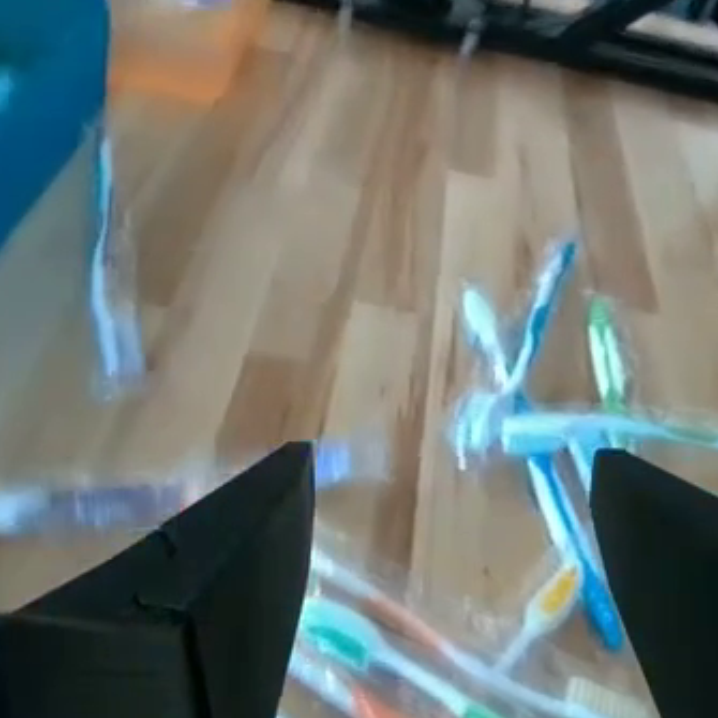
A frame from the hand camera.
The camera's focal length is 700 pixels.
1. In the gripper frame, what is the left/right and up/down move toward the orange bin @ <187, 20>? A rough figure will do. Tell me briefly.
Move the gripper 141 mm left and 114 mm up.
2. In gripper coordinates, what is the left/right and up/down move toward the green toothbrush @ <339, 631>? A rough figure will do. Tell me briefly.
You'd move 28 mm left and 111 mm down.
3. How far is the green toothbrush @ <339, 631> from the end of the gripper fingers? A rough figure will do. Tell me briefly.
Around 149 mm to the green toothbrush @ <339, 631>.
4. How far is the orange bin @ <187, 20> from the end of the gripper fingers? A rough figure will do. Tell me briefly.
Around 431 mm to the orange bin.
